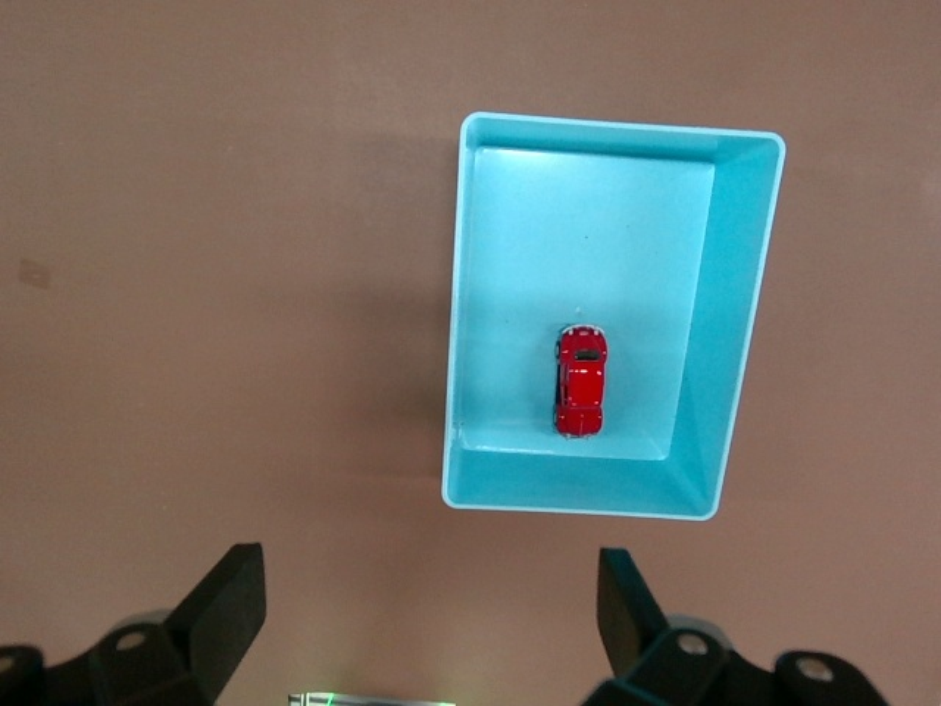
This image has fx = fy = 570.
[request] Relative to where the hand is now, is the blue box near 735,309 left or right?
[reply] Right
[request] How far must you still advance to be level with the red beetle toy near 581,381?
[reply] 36.4 cm
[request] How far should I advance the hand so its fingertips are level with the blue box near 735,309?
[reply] 31.7 cm
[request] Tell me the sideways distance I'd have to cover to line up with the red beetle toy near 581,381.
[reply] Right: 11.3 cm
